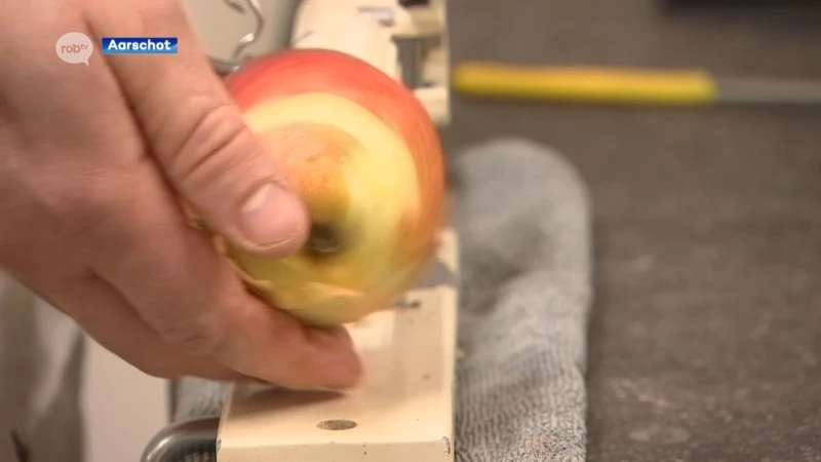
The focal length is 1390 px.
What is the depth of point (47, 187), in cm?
35.7
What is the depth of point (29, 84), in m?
0.35
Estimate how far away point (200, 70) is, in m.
0.36
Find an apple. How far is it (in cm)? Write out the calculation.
Position in the image: (343, 183)
Edge pixels: (320, 49), (363, 316)
Size in pixels = √((363 - 320)² + (316 - 49)²) = 270 px
True size ≈ 7.5 cm
Distance from the camera = focal length × true size / size in pixels = 1390 × 7.5 / 270 = 38.6 cm
